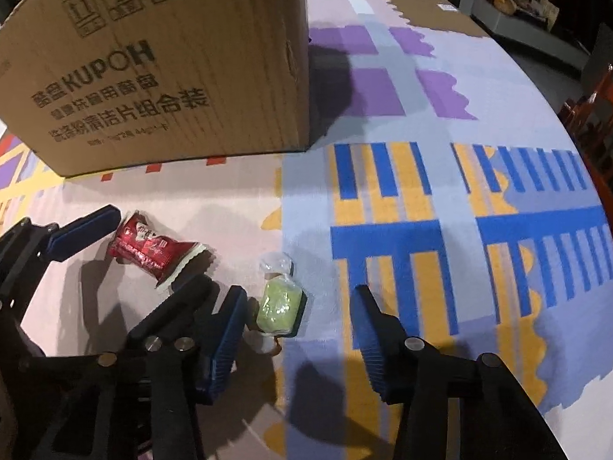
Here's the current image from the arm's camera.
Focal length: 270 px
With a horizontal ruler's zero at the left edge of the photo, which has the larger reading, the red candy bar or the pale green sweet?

the pale green sweet

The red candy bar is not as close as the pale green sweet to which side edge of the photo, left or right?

right

